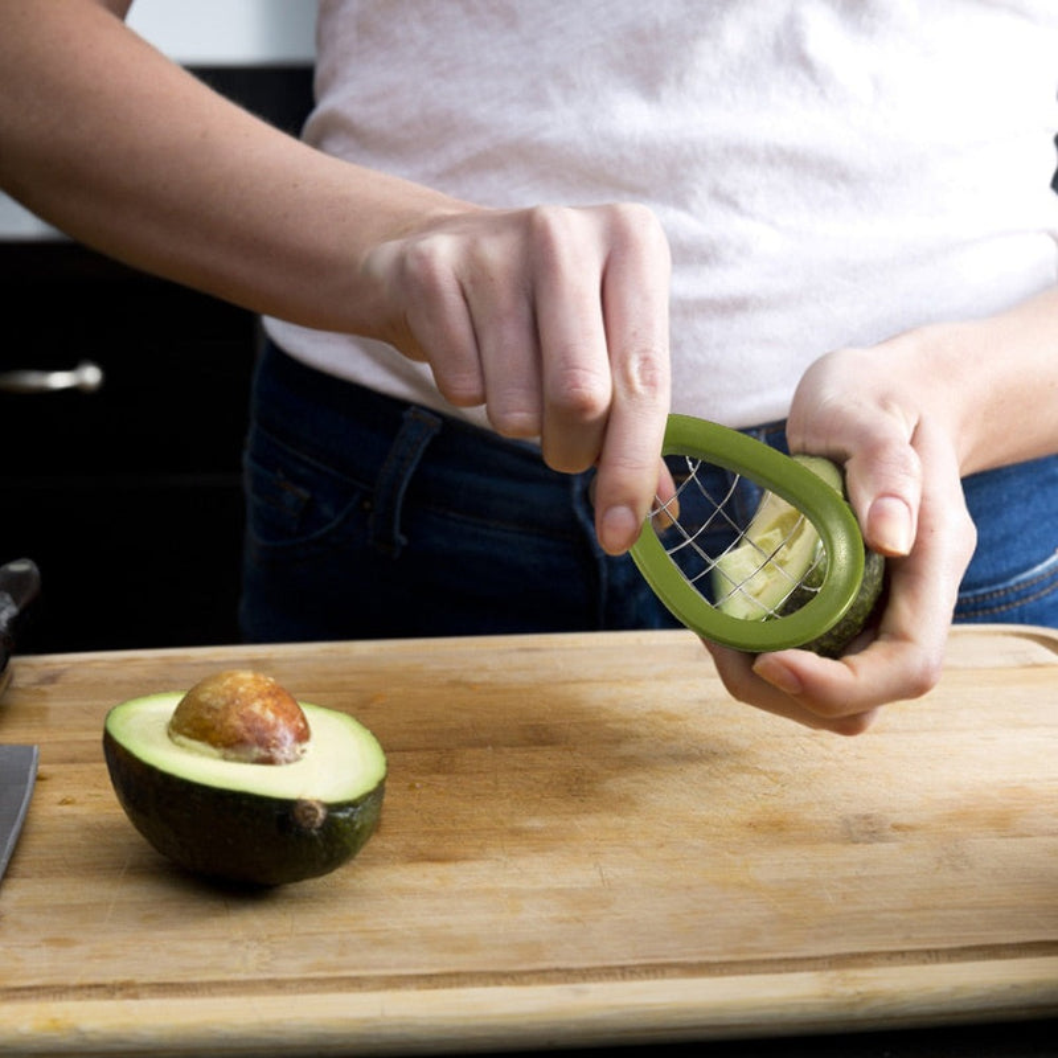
Determine the length of the jeans belt loop.

About 62mm.

Tell me the width of the green avocado slicer in the real world.

About 79mm.

Would the avocado half at 246,795 make it through a 100mm-wide passage?

Yep.

Looking at the jeans belt loop, how wide is it?

About 14mm.

Estimate, in the real 3D scene, the distance from the jeans belt loop at 400,478 to the avocado half at 246,795.

About 242mm.

From where this photo was taken, how far away is the green avocado slicer?

About 844mm.

